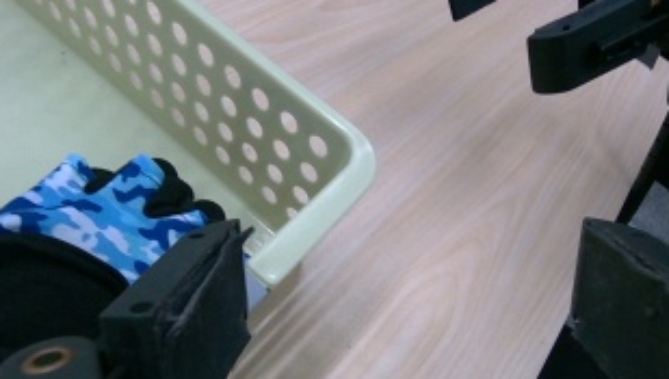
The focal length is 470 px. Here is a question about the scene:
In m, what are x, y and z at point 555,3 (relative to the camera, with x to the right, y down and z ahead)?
(0.235, -0.198, 0.487)

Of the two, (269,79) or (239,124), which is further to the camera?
(239,124)

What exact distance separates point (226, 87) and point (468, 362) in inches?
6.50

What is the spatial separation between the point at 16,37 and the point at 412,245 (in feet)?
0.781

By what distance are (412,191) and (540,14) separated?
303 millimetres

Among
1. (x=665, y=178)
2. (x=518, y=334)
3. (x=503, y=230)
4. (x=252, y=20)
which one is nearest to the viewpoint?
(x=518, y=334)

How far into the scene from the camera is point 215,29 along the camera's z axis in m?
0.185

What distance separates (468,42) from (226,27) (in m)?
0.264

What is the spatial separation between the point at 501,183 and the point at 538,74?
147mm

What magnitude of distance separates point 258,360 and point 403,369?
64 mm

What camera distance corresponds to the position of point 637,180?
1.135 ft

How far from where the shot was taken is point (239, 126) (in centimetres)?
20.5

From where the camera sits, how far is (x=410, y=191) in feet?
0.890

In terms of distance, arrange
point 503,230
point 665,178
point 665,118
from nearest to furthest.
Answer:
point 503,230 → point 665,118 → point 665,178

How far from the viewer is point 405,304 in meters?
0.226

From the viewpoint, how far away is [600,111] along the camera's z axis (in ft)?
1.229

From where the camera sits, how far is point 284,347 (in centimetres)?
20.0

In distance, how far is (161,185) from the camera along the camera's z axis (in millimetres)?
202

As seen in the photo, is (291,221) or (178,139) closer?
(291,221)

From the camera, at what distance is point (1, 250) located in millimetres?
165

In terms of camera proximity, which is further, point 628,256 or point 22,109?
point 22,109

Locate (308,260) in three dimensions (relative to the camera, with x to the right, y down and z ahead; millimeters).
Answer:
(-12, 35, 228)

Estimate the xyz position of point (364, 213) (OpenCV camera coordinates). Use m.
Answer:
(0.017, 0.013, 0.254)
